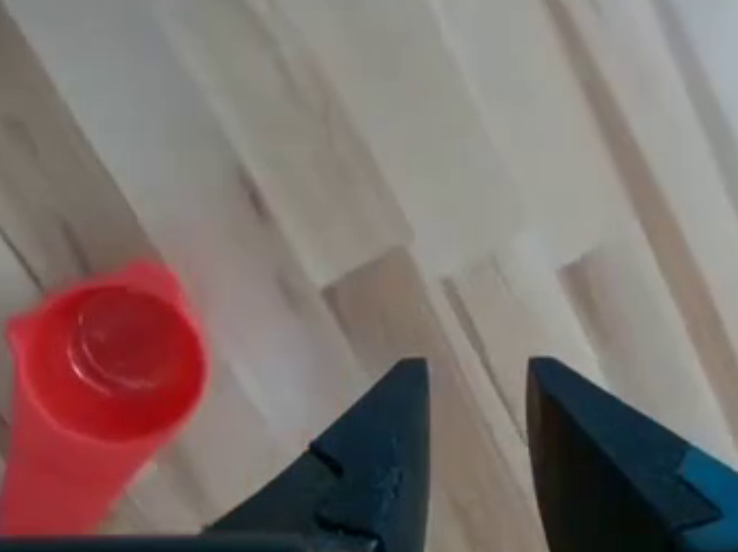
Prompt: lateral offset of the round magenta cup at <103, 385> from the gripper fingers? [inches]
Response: I need to move sideways to line up with the round magenta cup at <103, 385>, and the move is 4.9 inches to the left.

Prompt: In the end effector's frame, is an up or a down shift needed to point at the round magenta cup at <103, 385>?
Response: For pointing at the round magenta cup at <103, 385>, the required vertical shift in the end effector's frame is down.

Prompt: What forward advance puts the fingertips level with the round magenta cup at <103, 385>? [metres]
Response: Projected onto the approach axis, the distance from the fingertips to the round magenta cup at <103, 385> comes to 0.128 metres.

